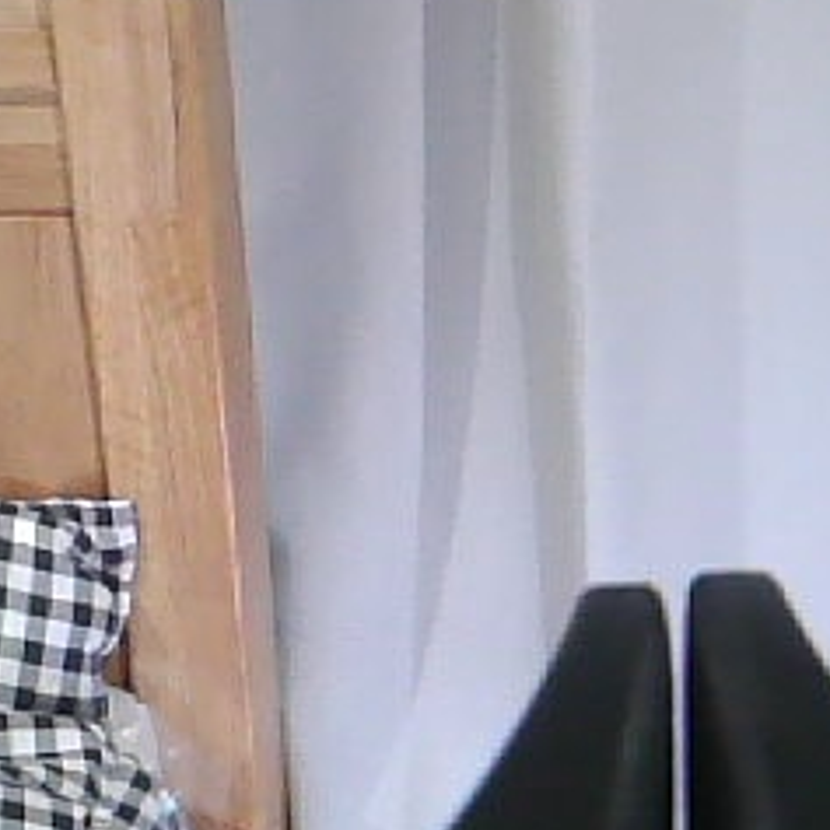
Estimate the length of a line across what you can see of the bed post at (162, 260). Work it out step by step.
Physical size ≈ 7.3 cm
Edge pixels: (81, 268), (242, 254)
Size in the image = sqrt((242 - 81)^2 + (268 - 254)^2) = 162 px
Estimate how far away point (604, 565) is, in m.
0.900
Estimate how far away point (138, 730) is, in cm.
85.7
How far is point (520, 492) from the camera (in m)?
0.940
